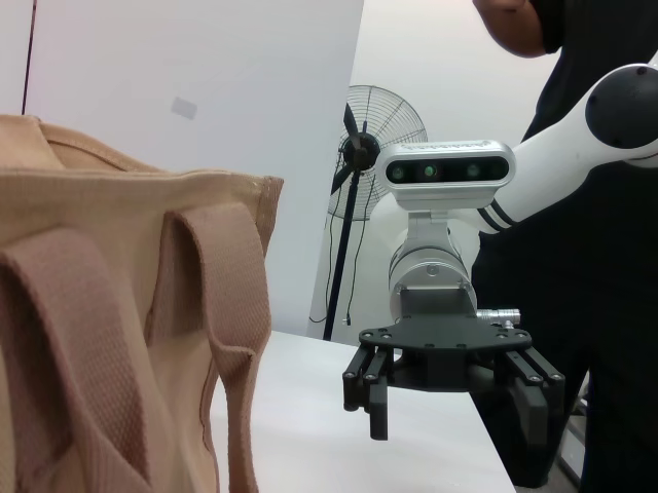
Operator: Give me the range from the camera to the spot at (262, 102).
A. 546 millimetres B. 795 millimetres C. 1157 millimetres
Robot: B. 795 millimetres
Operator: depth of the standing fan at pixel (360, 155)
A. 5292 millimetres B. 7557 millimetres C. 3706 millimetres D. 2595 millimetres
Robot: D. 2595 millimetres
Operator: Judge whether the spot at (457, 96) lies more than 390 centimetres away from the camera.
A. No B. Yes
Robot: A. No
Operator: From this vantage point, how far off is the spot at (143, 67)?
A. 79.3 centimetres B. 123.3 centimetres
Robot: A. 79.3 centimetres
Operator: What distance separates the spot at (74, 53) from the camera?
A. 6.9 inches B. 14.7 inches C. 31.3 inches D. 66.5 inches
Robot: C. 31.3 inches
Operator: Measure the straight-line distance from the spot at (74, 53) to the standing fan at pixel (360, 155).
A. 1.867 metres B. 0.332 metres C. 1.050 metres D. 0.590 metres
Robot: A. 1.867 metres
